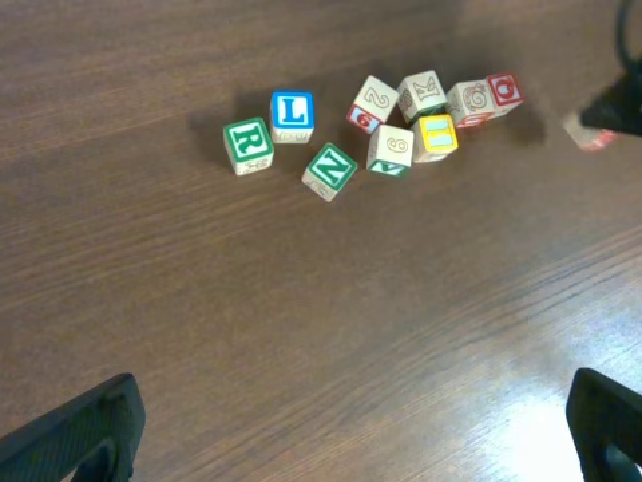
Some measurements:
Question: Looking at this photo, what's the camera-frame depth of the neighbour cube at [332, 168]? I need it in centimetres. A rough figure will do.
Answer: roughly 33 centimetres

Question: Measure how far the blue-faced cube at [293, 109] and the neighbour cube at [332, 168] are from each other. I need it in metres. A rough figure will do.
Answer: roughly 0.05 metres

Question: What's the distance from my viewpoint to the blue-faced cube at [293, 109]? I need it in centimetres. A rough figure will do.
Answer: roughly 33 centimetres

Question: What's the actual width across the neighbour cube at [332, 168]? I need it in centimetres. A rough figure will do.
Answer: roughly 3 centimetres

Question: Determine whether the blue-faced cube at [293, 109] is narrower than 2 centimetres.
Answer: no

